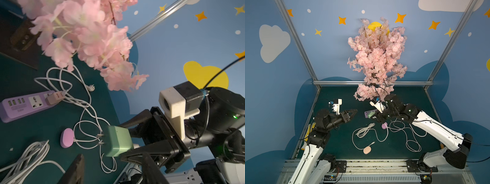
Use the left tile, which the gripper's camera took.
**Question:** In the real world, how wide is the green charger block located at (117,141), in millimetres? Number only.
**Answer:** 45

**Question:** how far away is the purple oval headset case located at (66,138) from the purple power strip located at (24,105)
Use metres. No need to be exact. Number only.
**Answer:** 0.16

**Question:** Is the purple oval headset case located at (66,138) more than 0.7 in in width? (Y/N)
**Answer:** Y

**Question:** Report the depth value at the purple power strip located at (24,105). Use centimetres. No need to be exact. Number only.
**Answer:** 31

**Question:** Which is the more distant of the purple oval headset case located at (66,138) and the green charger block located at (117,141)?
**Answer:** purple oval headset case

